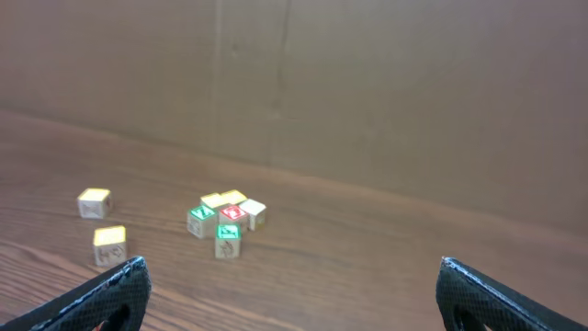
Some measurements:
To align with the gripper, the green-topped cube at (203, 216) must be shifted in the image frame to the right.
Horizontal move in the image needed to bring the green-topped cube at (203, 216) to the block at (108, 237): left.
